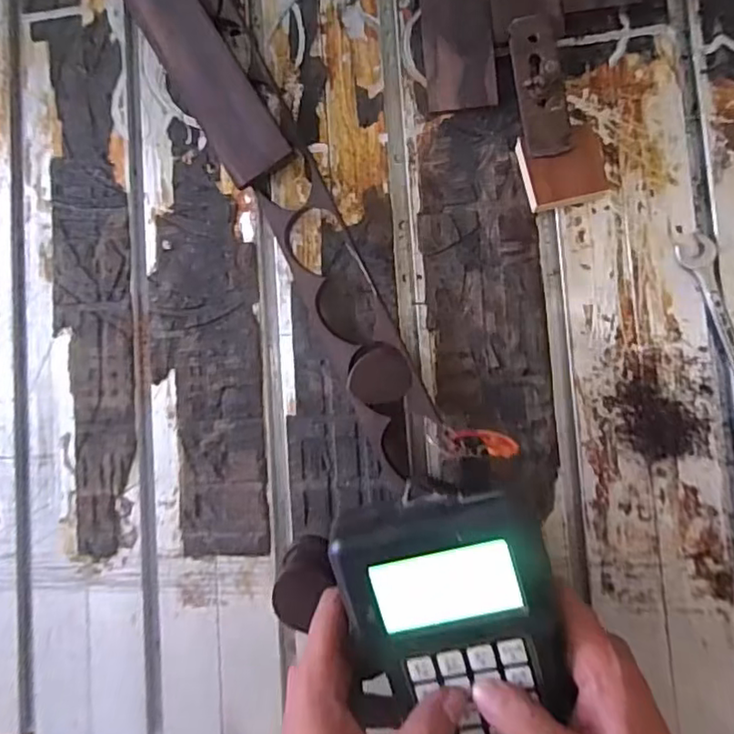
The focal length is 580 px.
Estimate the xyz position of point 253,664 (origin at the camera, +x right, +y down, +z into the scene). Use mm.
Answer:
(-82, 204, 459)

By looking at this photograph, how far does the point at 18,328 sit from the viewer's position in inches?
17.77

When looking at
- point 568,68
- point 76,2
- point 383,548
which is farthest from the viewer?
point 76,2

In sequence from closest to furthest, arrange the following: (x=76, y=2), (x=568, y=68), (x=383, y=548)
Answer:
(x=383, y=548) → (x=568, y=68) → (x=76, y=2)

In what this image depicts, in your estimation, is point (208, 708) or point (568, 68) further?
point (208, 708)

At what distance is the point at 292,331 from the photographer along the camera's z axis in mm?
421

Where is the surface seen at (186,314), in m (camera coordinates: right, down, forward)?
(-0.134, -0.043, 0.429)

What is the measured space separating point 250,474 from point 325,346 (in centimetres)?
10.6

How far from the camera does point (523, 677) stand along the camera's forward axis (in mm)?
336

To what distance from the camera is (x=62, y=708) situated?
477 mm

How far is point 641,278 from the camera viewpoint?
1.275 feet

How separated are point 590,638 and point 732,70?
14.18 inches

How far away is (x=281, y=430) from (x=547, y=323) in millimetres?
204

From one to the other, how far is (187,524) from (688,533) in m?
0.34

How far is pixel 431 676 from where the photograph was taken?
0.34m

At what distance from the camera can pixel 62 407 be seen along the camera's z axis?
0.45 meters

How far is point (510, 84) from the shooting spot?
0.37m

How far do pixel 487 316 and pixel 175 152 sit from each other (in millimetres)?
261

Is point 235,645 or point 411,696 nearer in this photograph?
point 411,696

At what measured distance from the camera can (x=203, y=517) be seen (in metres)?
0.44

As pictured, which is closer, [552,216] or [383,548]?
[383,548]

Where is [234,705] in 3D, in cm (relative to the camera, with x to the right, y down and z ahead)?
(-9.4, 23.0, 46.0)

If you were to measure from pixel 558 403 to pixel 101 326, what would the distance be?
13.32 inches
